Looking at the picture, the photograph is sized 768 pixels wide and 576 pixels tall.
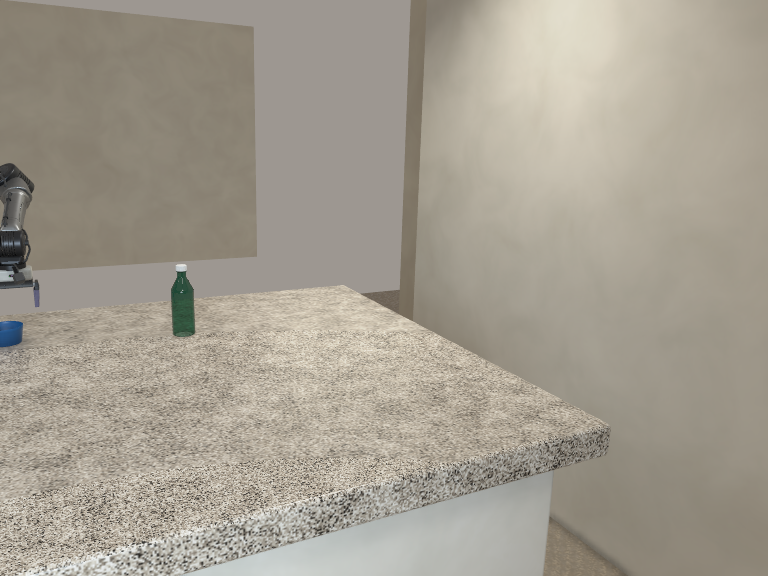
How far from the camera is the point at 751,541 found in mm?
1947

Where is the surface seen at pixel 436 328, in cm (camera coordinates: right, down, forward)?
(28.0, 21.6, 343.3)

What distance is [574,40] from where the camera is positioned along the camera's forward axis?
240.4 centimetres

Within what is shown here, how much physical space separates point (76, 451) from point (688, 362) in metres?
1.794

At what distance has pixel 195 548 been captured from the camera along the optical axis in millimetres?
1043

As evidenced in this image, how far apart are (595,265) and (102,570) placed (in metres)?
1.946

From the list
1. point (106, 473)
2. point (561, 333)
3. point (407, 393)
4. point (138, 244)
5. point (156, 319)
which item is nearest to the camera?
point (106, 473)

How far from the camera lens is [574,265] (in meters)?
2.501

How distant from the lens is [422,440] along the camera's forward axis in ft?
4.479

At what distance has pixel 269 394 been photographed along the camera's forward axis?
1.576m

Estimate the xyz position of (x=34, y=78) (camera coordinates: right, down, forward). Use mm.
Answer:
(-3575, -2143, 6585)

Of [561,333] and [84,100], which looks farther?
[84,100]

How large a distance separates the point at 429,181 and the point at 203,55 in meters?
4.993

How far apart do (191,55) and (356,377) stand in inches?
258.54

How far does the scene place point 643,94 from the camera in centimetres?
215.5

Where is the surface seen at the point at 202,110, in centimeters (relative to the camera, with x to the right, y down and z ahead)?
(-209.3, -204.7, 742.3)

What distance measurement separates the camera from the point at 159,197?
7.413 m

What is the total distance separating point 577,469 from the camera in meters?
2.580

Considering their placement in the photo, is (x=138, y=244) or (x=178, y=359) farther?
(x=138, y=244)

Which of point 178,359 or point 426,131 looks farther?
point 426,131

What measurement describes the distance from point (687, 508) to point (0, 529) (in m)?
1.995

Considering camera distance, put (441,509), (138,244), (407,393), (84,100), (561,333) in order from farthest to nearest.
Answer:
(138,244) → (84,100) → (561,333) → (407,393) → (441,509)

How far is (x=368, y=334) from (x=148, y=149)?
6.039 meters
